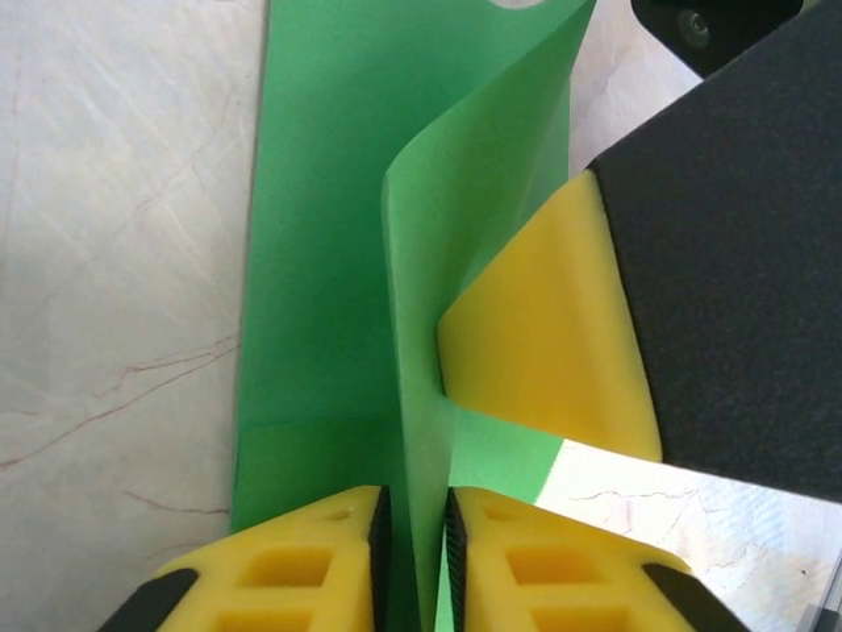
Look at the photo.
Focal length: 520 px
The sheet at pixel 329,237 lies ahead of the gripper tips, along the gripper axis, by 24mm.
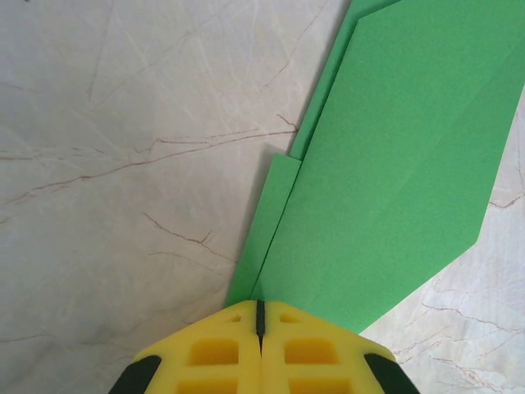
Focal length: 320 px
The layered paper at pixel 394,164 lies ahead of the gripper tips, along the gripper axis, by 34mm.
